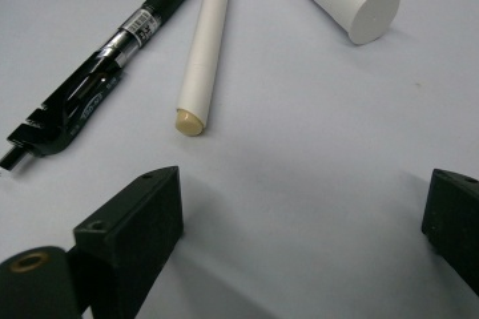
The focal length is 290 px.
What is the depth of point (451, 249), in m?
0.075
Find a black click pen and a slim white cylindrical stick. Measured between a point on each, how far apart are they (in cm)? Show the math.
Black click pen: pixel (41, 136), depth ≈ 10.8 cm
Slim white cylindrical stick: pixel (196, 89), depth ≈ 11.5 cm
Gap across the image ≈ 6.0 cm
Depth gap = 11.5 - 10.8 = 0.7 cm
Distance = √(gap across the image² + depth gap²) = √(6.0² + 0.7²) = 6.0 cm
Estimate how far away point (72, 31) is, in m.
0.149
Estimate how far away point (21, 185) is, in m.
0.107
